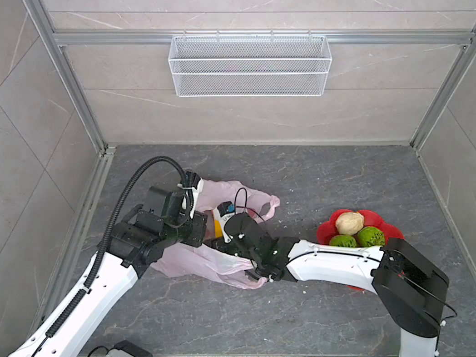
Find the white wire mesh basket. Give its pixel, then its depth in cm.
(195, 71), 95.5 cm
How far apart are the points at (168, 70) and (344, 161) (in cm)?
68.2
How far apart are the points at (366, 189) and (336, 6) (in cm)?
57.4
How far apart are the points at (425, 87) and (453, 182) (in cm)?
32.5
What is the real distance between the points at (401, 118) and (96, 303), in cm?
112.5
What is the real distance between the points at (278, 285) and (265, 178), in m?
0.38
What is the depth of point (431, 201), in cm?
108.0
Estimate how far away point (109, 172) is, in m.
1.16
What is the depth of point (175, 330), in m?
0.82
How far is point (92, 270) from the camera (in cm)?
47.7
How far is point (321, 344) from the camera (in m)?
0.81
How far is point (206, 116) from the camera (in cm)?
117.1
